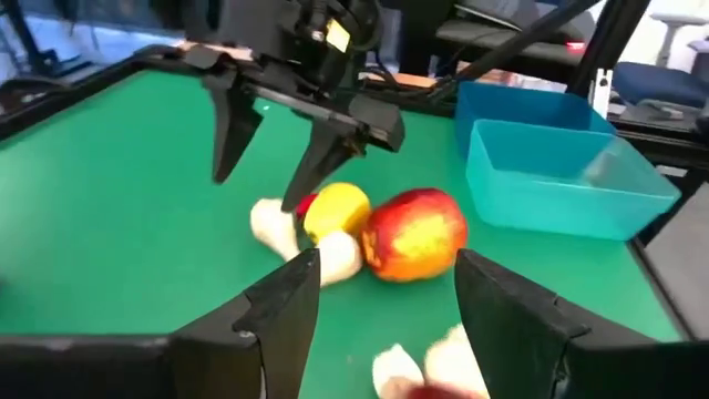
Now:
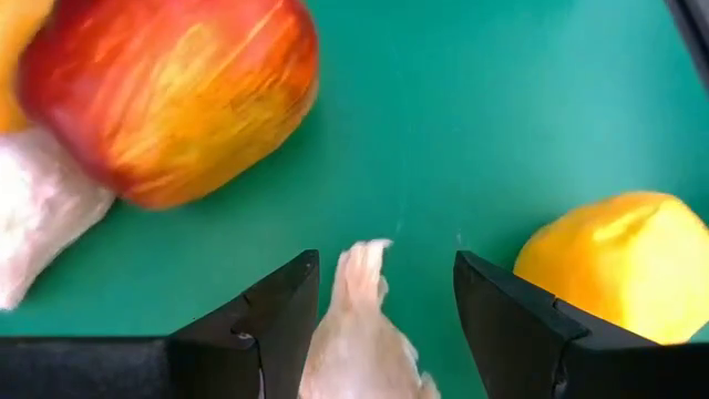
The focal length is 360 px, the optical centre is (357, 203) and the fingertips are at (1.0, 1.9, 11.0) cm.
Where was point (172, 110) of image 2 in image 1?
[418, 235]
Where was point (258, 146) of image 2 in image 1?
[433, 265]
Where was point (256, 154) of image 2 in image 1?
[429, 269]
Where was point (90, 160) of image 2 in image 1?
[383, 243]
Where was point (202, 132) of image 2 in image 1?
[423, 246]
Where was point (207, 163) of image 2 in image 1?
[417, 260]
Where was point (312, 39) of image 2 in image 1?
[465, 234]
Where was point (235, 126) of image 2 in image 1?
[433, 249]
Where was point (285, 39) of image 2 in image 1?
[459, 229]
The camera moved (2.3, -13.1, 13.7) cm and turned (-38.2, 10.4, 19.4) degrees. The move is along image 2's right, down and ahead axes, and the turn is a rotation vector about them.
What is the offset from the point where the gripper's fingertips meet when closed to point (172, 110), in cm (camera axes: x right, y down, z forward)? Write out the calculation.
In image 1: (418, 235)
Lens distortion: small
Without the rotation = (418, 235) rotated by (38.2, -10.4, -19.4) degrees = (318, -42)
Shift in y = -42 − 110 = -152 px
Pixels from centre = -42 − 203 = -245 px
Depth = (focal length × move down − pixels from centre × move ahead) ÷ shift = (360 × (-13.1) − (-245) × 13.7) ÷ (-152) = (-4716 − (-3356.5)) ÷ (-152) = -1359.5 ÷ (-152) = 8.9 cm
Right of the camera = (x − centre x) × depth ÷ focal length = (172 − 357) × 8.9 ÷ 360 = -4.6 cm
Down from the camera = (y − centre y) × depth ÷ focal length = (110 − 203) × 8.9 ÷ 360 = -2.3 cm
From the fingertips = (right, down, depth) − fingertips = (-4.6, -2.3, 8.9) − (1.0, 1.9, 11.0) = (-5.6, -4.2, -2.1) cm
Between the fingers? no
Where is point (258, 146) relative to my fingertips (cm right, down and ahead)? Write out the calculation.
In image 1: (433, 265)
Lens distortion: small
Without the rotation = (433, 265) rotated by (38.2, -10.4, -19.4) degrees = (344, -8)
Shift in y = -8 − 146 = -154 px
Pixels from centre = -8 − 203 = -211 px
Depth = (focal length × move down − pixels from centre × move ahead) ÷ shift = (360 × (-13.1) − (-211) × 13.7) ÷ (-154) = (-4716 − (-2890.7)) ÷ (-154) = -1825.3 ÷ (-154) = 11.9 cm
Right of the camera = (x − centre x) × depth ÷ focal length = (258 − 357) × 11.9 ÷ 360 = -3.3 cm
Down from the camera = (y − centre y) × depth ÷ focal length = (146 − 203) × 11.9 ÷ 360 = -1.9 cm
From the fingertips = (right, down, depth) − fingertips = (-3.3, -1.9, 11.9) − (1.0, 1.9, 11.0) = (-4.3, -3.8, 0.9) cm
Between the fingers? no
